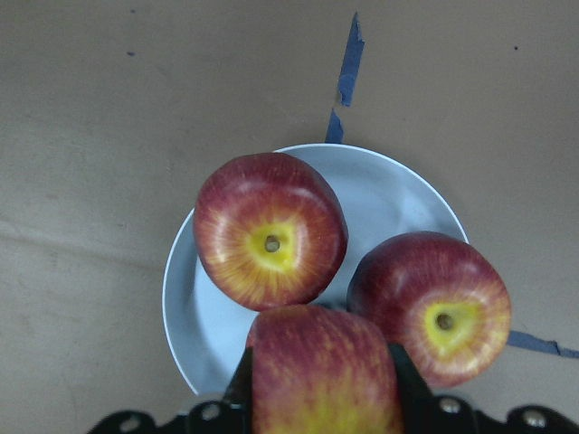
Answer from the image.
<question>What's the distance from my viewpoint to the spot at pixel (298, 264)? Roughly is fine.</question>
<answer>I'd say 7 in.</answer>
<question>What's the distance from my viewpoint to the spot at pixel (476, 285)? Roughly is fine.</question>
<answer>I'd say 8 in.</answer>
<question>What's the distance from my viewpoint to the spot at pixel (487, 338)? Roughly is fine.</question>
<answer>I'd say 8 in.</answer>
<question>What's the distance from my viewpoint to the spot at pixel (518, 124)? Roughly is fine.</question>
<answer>I'd say 10 in.</answer>
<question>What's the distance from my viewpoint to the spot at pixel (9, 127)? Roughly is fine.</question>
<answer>I'd say 10 in.</answer>
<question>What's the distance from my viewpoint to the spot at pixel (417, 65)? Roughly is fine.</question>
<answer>I'd say 10 in.</answer>
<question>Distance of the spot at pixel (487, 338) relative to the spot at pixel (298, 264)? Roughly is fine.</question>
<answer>They're about 4 in apart.</answer>
